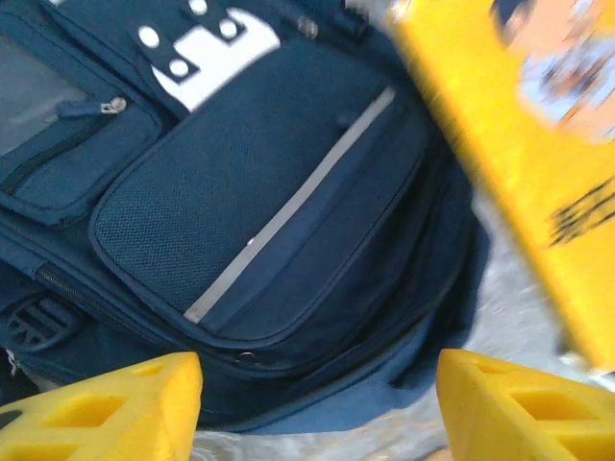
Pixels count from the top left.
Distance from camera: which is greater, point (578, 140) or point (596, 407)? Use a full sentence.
Comparing how far point (578, 140) and point (596, 407) are from the camera, the farther is point (578, 140).
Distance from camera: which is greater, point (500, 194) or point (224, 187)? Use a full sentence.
Comparing how far point (500, 194) and point (224, 187) are from the camera, the farther is point (224, 187).
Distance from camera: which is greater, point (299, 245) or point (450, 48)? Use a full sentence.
Comparing how far point (299, 245) and point (450, 48) are from the camera, the farther is point (299, 245).
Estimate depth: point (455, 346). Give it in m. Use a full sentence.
In this image, the depth of point (455, 346) is roughly 0.223 m.
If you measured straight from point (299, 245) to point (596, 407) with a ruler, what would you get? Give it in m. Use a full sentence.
Between point (299, 245) and point (596, 407), the distance is 0.188 m.
